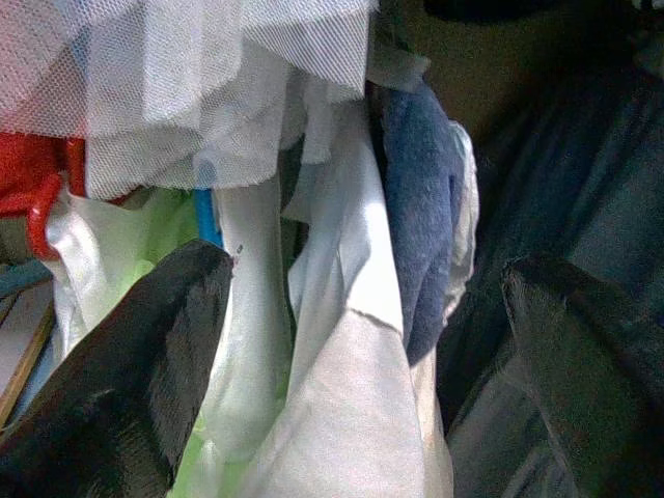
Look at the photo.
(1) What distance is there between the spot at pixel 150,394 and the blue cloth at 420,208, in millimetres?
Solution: approx 148mm
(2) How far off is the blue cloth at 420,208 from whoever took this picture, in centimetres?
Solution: About 18.8cm.
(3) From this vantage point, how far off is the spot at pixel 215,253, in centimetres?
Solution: Estimated at 9.2cm.
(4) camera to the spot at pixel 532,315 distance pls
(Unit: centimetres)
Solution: About 8.8cm from the camera.
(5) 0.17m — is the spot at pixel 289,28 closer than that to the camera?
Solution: yes
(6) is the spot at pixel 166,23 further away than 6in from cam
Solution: no
